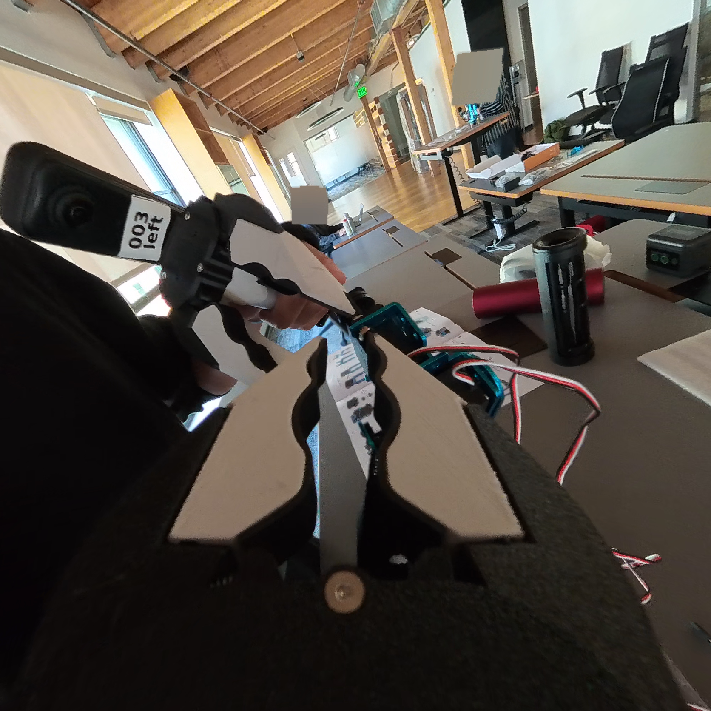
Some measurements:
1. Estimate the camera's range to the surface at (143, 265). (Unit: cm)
Somewhere near 261.7 cm.
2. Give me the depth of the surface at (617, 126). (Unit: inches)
Somewhere near 121.7 in.
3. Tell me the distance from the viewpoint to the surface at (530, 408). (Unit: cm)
46.1 cm or so.
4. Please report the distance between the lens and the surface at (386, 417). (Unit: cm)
10.1 cm, roughly.
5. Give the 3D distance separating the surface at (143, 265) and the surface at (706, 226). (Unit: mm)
Roughly 3193 mm.
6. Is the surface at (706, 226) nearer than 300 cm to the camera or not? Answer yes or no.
Yes.
